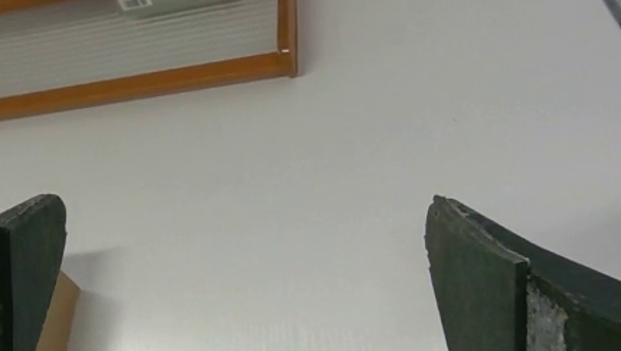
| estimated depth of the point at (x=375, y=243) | 46.5 cm |
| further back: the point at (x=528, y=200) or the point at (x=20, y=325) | The point at (x=528, y=200) |
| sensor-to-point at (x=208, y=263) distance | 48.1 cm |
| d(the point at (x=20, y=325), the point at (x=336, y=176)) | 39.0 cm |
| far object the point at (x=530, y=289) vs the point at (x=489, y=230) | The point at (x=489, y=230) |
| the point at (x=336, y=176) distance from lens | 50.3 cm |
